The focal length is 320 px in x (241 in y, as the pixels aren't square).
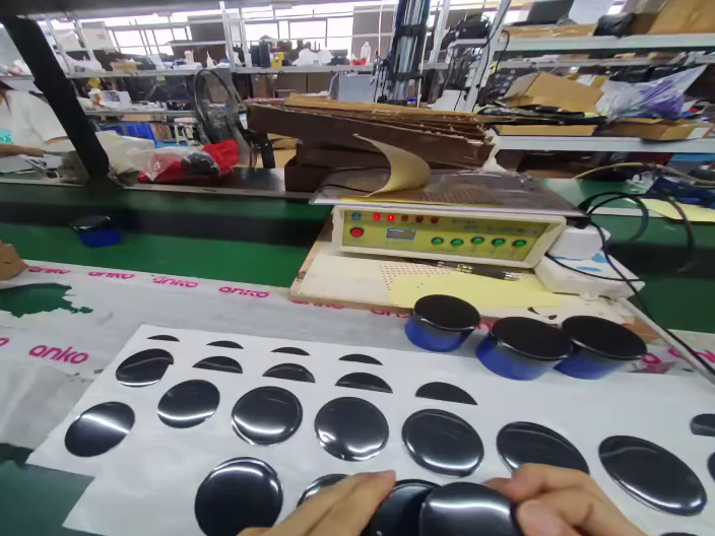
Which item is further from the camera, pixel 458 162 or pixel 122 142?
pixel 122 142

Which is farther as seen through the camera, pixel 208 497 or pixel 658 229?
pixel 658 229

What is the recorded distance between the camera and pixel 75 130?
646 millimetres

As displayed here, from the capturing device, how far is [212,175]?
2.585 ft

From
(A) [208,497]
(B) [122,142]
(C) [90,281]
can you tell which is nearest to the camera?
(A) [208,497]

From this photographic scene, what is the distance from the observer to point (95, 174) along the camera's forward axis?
0.72 m

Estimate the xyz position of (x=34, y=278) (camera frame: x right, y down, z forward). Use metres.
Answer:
(-0.432, 0.017, 0.359)

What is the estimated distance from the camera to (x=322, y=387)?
0.27 meters

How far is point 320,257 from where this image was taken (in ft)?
1.46

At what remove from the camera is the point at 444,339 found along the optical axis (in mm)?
315

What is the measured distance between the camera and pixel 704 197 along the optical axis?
2.712ft

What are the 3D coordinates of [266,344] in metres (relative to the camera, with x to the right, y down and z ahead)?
(-0.093, 0.102, 0.305)

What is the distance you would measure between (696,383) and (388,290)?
28.5cm

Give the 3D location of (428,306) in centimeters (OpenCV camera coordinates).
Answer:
(6.6, 4.9, 31.8)

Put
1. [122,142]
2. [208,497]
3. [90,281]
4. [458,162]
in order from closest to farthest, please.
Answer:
[208,497]
[90,281]
[458,162]
[122,142]

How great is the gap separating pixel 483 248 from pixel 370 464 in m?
0.34

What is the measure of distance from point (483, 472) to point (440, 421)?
1.76 inches

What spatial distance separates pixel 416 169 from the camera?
42.8 cm

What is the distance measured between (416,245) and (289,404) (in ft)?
0.97

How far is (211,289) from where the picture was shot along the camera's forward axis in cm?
37.5

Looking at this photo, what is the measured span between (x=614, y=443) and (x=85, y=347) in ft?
1.55

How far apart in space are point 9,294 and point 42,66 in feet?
2.14

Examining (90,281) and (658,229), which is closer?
(90,281)
